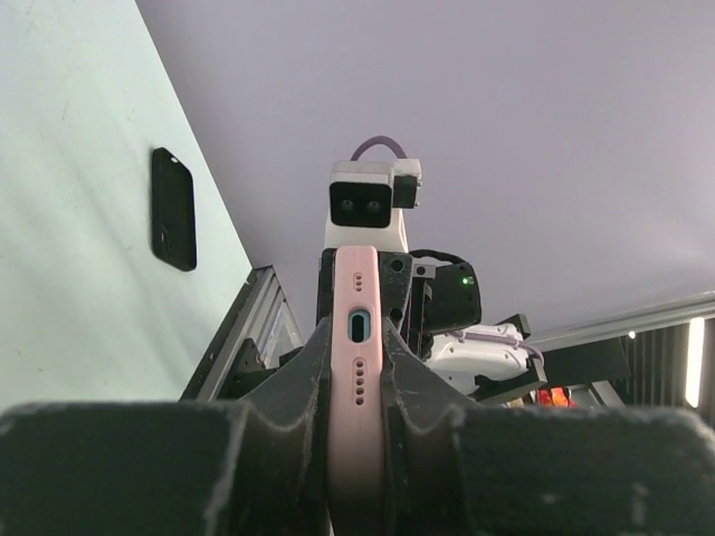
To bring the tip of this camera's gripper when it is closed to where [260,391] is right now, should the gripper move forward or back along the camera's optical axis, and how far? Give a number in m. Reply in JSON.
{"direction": "back", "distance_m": 0.066}

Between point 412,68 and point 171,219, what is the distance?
1.407 ft

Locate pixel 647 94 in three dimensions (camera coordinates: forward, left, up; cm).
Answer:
(68.9, -45.7, 28.3)

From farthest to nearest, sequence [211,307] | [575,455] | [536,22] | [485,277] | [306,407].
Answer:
[485,277], [536,22], [211,307], [306,407], [575,455]

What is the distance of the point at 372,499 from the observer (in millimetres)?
84

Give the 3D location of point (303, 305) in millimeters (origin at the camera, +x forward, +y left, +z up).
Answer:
(887, 118, -69)

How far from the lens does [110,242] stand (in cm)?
42.5

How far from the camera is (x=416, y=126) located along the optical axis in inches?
28.35

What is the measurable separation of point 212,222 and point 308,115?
236 millimetres

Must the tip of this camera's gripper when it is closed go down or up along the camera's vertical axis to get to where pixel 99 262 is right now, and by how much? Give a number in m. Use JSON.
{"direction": "up", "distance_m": 0.026}

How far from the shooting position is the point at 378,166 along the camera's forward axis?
0.939 feet

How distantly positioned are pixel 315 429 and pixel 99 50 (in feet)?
1.862

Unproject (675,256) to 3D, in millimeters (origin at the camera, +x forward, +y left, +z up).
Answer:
(820, -596, 29)

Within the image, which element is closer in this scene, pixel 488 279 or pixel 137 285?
pixel 137 285

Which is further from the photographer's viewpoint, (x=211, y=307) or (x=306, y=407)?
(x=211, y=307)

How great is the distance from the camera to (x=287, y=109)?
711mm

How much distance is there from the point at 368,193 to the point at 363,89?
472mm

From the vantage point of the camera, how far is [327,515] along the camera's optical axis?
9.3cm

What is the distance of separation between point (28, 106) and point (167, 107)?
249 millimetres

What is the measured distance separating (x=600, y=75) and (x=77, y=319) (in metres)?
0.772

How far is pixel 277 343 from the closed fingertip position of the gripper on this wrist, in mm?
659

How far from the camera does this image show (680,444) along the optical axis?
32 mm

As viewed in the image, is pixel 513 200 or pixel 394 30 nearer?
pixel 394 30

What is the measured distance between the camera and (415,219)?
31.33 inches

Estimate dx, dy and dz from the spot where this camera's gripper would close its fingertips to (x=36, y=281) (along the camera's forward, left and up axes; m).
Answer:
(0.184, 0.249, 0.010)

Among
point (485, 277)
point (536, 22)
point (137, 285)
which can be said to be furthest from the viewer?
point (485, 277)

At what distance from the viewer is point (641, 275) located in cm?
83.9
